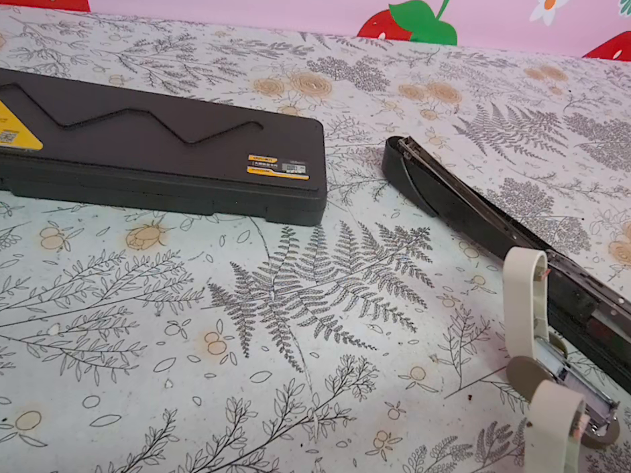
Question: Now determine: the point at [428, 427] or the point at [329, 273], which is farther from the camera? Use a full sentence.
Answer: As for the point at [428, 427] and the point at [329, 273], the farther away is the point at [329, 273].

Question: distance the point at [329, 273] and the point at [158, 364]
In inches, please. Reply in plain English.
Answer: Straight-line distance, the point at [329, 273] to the point at [158, 364]: 4.1 inches.

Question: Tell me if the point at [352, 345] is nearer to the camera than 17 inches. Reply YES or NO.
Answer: YES

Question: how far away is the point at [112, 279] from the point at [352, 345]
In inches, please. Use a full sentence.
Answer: The actual distance between the point at [352, 345] and the point at [112, 279] is close to 5.2 inches.

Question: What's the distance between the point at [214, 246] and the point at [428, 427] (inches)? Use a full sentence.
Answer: A straight line from the point at [214, 246] to the point at [428, 427] would be 6.2 inches long.

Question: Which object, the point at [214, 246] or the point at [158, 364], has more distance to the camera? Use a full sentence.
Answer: Of the point at [214, 246] and the point at [158, 364], the one sitting further away is the point at [214, 246].

